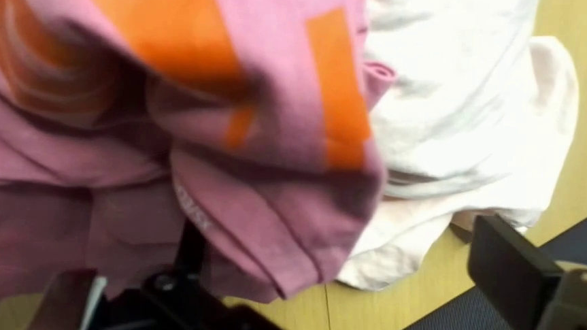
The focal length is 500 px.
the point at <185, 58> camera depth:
8.8 cm
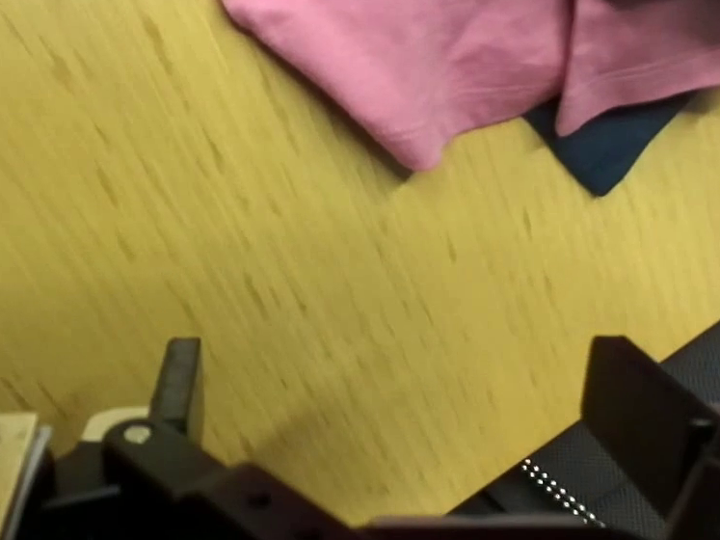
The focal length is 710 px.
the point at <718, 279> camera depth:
34.9 cm
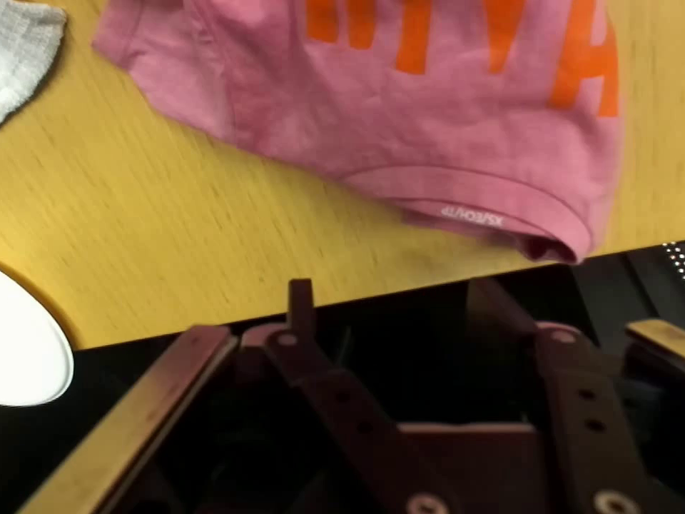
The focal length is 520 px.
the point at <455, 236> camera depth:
29.1 cm
